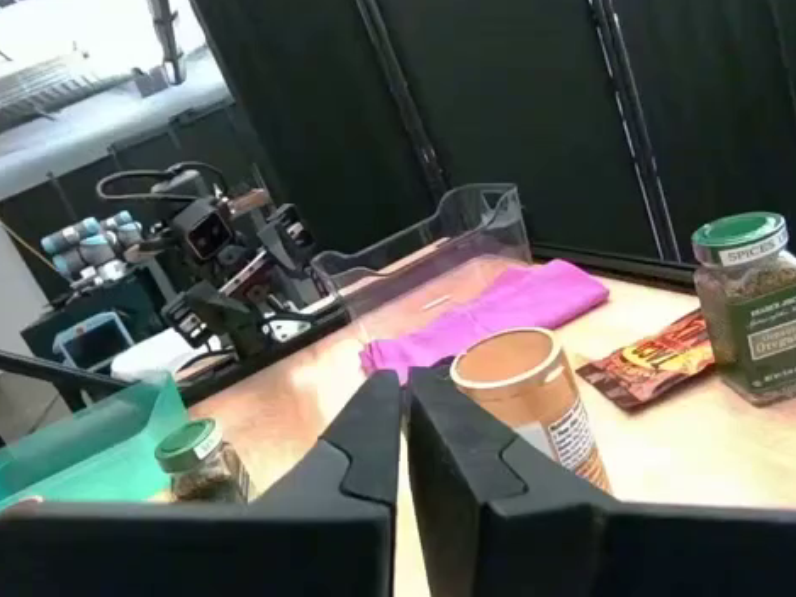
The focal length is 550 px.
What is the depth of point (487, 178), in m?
1.478
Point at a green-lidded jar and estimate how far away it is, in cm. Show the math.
Location: (754, 292)
Edges: (733, 217), (784, 400)
Apparent size = sqrt((784 - 733)^2 + (400 - 217)^2) = 190 px
True size: about 11.4 cm
Depth = focal length * true size / apparent size = 550 * 11.4 / 190 = 33.0 cm
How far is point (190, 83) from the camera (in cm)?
481.4
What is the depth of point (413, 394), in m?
0.089
